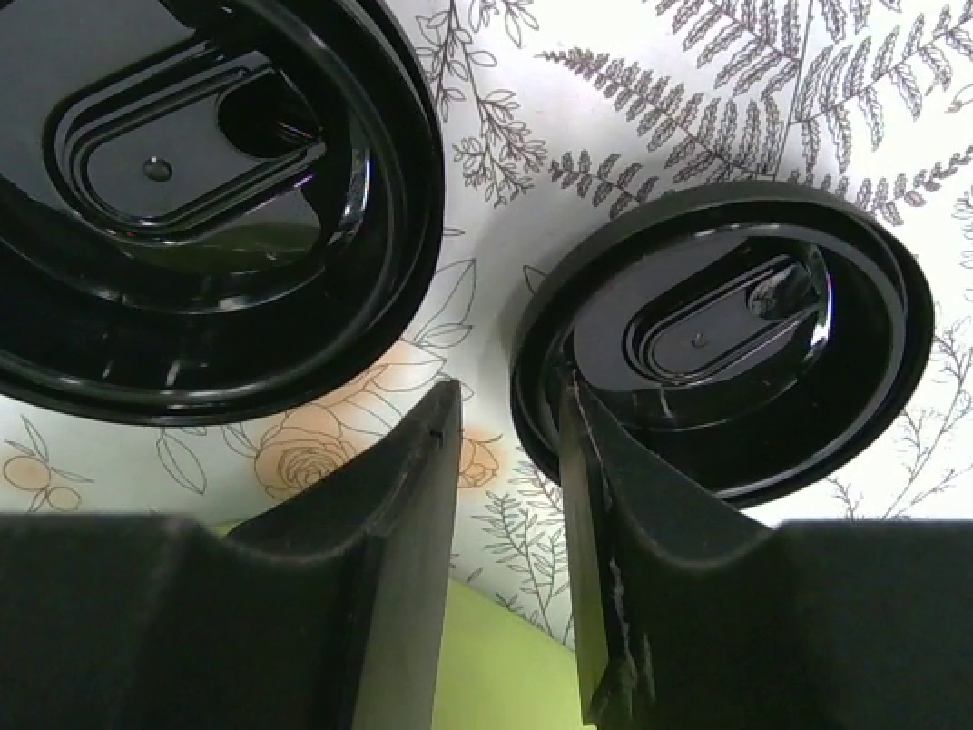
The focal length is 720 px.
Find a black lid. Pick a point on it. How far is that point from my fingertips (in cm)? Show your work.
Where the fingertips would meet: at (509, 394), depth ~ 14.9 cm
Black lid: at (746, 320), depth ~ 16.1 cm
Ahead = object depth - fingertip depth = 16.1 - 14.9 = 1.2 cm
Right of the fingertips ~ 5.4 cm
Down from the fingertips ~ -1.5 cm
Distance = sqrt(ahead**2 + right**2 + down**2) = sqrt(1.2**2 + 5.4**2 + (-1.5)**2) = 5.7 cm
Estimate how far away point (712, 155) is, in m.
0.150
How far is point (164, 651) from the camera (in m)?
0.033
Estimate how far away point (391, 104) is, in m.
0.099
